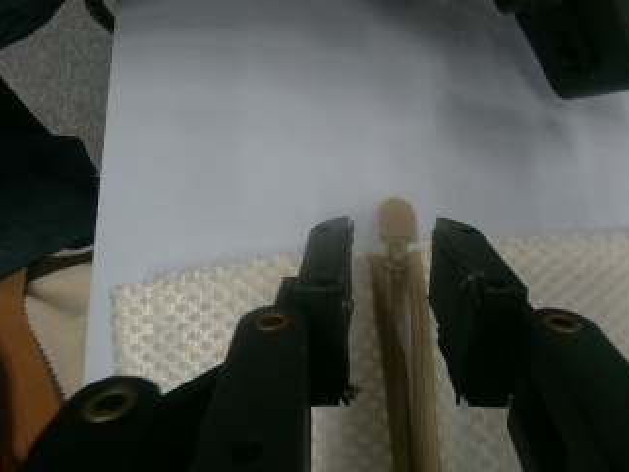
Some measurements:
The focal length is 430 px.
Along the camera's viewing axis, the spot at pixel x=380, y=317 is 121 millimeters out.
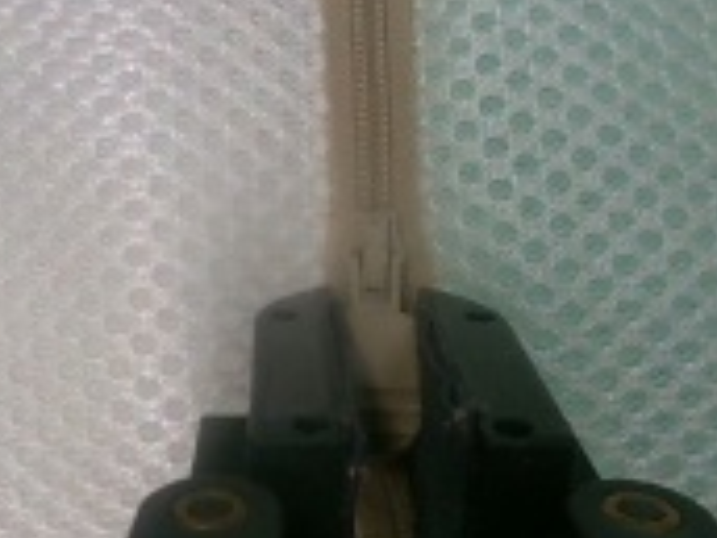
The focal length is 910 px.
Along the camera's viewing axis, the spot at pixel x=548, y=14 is 129 millimeters out.
